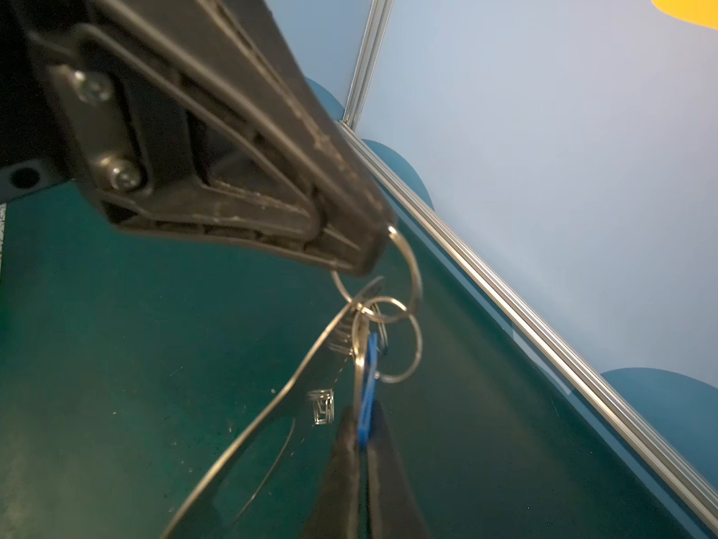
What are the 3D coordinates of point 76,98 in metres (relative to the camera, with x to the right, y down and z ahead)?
(-0.057, -0.032, 0.057)

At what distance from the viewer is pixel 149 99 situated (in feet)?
0.201

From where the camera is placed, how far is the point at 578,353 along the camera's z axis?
0.530 meters

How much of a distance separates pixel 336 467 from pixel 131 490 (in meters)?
0.362

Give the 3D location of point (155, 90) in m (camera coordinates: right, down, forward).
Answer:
(-0.043, -0.036, 0.061)

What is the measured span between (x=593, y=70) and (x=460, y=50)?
0.243 meters

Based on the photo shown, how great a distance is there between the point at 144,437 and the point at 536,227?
63.5cm

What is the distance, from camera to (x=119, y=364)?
1.227ft

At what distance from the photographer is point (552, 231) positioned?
20.54 inches

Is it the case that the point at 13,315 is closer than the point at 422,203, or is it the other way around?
the point at 13,315

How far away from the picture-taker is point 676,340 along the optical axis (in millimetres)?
428

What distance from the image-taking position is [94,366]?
0.365 metres

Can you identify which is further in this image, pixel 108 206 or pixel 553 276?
pixel 553 276

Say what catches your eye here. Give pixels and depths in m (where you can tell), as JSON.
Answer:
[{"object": "desk", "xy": [109, 373], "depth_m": 0.366}, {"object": "keyring", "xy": [416, 281]}, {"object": "keys", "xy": [369, 373]}]

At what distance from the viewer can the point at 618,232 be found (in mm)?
452

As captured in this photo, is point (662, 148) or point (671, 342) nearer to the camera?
point (662, 148)

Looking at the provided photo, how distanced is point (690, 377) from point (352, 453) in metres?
0.579

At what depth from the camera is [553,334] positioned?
20.43 inches
